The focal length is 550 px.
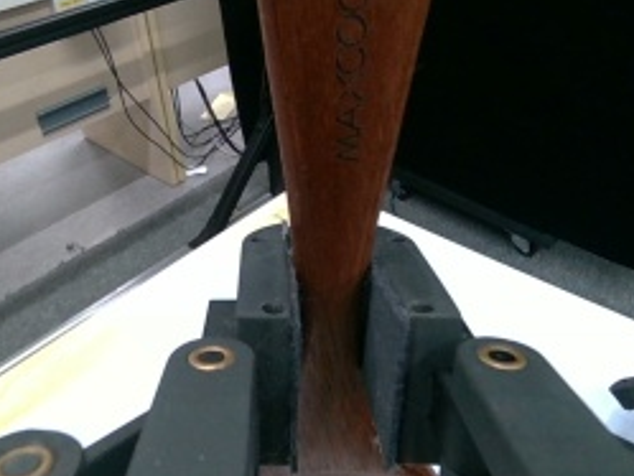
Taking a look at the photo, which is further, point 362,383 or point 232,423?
point 362,383

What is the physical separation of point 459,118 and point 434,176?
205 millimetres

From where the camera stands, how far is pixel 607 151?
1.194 meters

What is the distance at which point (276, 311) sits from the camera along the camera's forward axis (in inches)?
3.19

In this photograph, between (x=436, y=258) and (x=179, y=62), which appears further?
(x=179, y=62)

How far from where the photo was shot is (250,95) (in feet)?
5.046

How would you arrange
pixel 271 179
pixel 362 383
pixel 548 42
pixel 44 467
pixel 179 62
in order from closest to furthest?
1. pixel 44 467
2. pixel 362 383
3. pixel 548 42
4. pixel 179 62
5. pixel 271 179

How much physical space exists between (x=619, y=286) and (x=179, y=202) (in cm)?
120.7

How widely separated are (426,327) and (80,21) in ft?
3.698

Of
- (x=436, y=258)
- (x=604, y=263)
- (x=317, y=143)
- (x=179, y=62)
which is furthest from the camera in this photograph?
(x=179, y=62)

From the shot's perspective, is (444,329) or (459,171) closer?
(444,329)

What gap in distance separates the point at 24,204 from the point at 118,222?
358 millimetres

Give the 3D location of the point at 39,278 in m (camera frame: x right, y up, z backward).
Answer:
(-0.744, -0.110, -1.408)

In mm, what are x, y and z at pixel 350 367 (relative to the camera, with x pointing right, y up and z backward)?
(6, -24, -104)

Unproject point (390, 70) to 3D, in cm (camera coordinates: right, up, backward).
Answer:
(0.9, 2.1, -6.9)

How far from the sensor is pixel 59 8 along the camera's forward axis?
1221 millimetres

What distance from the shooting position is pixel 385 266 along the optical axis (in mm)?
93

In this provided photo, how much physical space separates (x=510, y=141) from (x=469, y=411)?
4.414 ft

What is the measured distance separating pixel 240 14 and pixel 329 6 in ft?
4.635

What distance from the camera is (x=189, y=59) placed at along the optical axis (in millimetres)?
1600

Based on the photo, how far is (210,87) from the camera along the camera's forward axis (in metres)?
1.910

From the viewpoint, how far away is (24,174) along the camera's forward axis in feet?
5.940

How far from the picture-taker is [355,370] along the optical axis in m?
0.105
